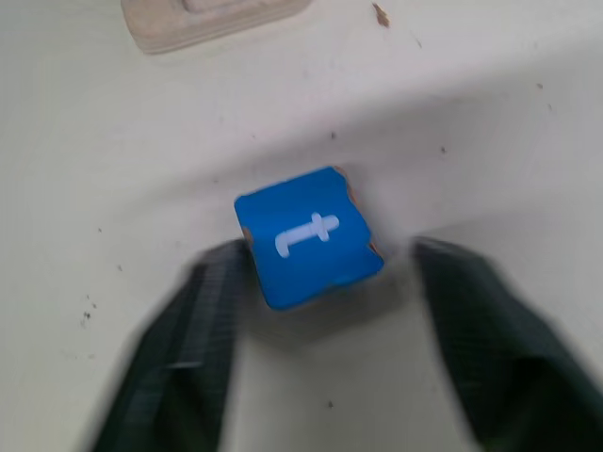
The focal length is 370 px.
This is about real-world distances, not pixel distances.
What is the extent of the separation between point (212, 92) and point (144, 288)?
6.5cm

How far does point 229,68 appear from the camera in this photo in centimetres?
12.2

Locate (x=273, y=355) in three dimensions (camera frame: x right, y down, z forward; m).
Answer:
(-0.006, 0.034, 0.097)

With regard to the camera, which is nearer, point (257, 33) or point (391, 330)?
point (391, 330)

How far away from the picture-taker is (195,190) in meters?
0.11

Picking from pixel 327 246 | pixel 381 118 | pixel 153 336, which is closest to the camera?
pixel 153 336

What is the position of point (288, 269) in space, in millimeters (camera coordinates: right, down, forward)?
(-2, 11, 93)

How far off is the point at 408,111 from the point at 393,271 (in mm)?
52

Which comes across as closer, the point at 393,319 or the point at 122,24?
the point at 393,319

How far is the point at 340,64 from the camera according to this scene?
0.12 metres

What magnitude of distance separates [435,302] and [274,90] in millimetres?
81

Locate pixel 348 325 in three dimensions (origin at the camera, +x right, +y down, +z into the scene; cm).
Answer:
(1.4, 2.7, 9.9)

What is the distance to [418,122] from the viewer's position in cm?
11.7

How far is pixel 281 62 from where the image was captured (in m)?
0.12

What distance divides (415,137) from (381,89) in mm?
20

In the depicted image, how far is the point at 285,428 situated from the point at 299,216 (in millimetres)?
52

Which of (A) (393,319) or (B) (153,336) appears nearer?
(B) (153,336)

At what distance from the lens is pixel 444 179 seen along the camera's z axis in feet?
0.36

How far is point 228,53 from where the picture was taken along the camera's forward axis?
12.3 centimetres

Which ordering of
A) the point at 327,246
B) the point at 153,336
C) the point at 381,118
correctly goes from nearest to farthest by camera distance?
the point at 153,336
the point at 327,246
the point at 381,118

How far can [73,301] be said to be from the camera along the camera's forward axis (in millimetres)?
103

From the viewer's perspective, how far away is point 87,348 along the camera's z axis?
100 mm
